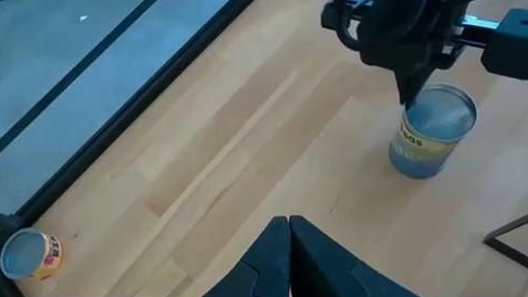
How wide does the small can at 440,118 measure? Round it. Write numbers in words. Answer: six centimetres
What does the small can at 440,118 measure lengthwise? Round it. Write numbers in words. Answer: eleven centimetres
